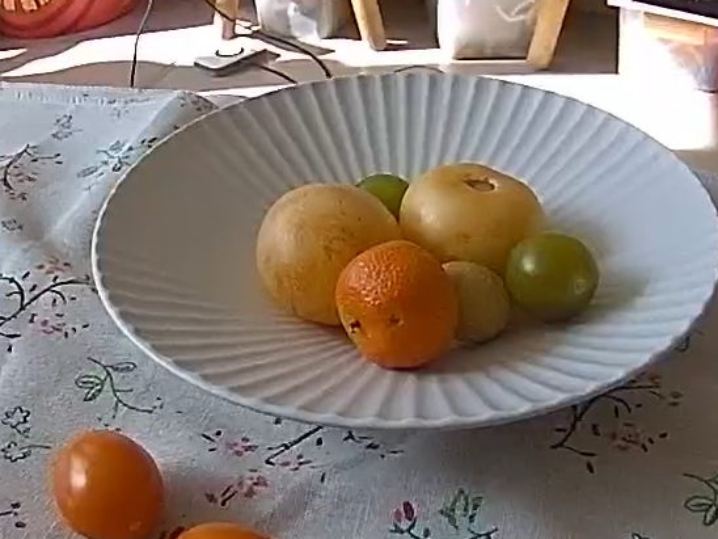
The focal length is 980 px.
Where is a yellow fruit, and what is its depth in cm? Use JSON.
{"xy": [313, 227], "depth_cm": 30.8}
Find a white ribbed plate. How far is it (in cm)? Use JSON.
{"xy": [174, 269], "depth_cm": 32.3}
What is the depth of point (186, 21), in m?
1.37
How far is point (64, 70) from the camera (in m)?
1.30
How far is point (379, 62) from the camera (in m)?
1.25
